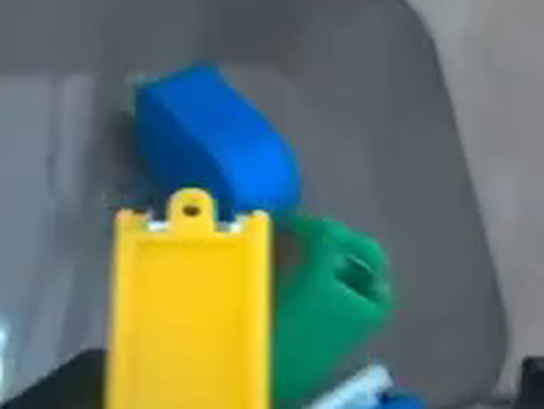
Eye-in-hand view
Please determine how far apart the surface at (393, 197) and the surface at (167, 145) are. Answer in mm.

Around 77 millimetres

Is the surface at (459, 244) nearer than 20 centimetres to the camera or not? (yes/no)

No

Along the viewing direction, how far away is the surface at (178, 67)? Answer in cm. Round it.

Around 21 centimetres

